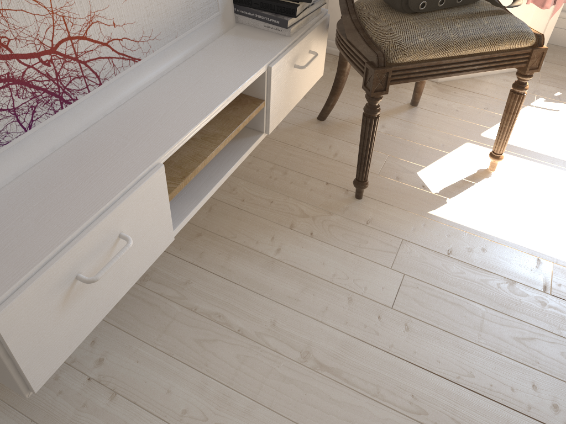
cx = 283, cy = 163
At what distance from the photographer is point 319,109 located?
1780mm

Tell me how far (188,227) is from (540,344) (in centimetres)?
89

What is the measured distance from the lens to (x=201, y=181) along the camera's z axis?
108 centimetres

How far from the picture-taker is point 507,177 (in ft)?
5.03

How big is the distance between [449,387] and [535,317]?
0.30 metres

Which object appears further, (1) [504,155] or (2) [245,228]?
(1) [504,155]

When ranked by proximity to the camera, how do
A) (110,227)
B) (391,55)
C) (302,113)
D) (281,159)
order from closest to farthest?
(110,227)
(391,55)
(281,159)
(302,113)

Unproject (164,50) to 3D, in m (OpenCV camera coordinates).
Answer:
(-0.25, -0.24, 1.04)

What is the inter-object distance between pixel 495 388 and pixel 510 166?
0.79 meters

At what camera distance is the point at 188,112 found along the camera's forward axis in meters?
0.94

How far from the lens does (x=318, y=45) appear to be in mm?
1354

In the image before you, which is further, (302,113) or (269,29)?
(302,113)

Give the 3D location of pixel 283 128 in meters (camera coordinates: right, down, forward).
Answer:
(0.00, -0.12, 1.68)

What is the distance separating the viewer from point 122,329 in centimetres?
107

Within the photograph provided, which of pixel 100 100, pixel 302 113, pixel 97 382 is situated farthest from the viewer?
pixel 302 113

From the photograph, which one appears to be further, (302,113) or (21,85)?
(302,113)

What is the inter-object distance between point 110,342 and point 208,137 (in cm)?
49

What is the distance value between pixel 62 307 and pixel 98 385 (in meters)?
0.35

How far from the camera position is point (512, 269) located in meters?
1.25

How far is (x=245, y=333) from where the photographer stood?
1073mm

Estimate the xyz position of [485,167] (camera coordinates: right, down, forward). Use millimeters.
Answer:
(651, 13, 1567)

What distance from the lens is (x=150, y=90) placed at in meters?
0.99

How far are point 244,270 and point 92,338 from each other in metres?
0.37
